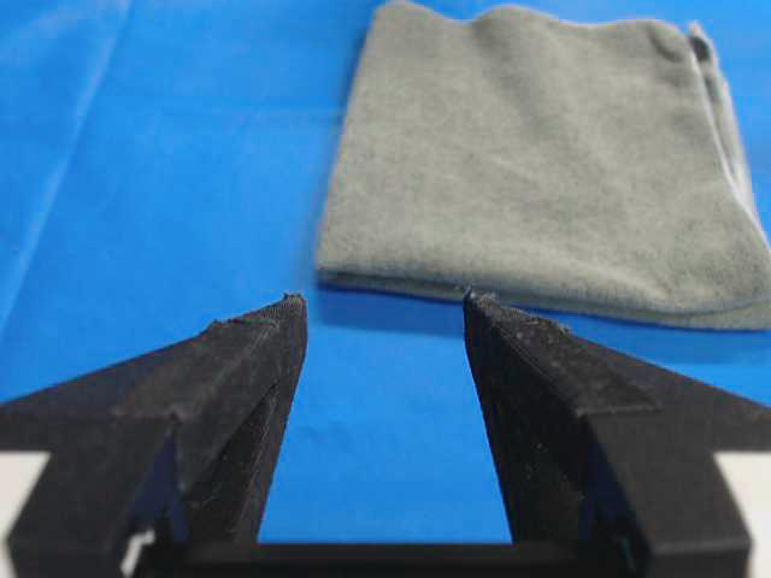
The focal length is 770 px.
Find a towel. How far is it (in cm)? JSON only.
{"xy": [542, 169], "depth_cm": 43.9}
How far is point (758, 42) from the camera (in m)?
0.558
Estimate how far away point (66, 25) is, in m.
0.542
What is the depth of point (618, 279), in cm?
38.6
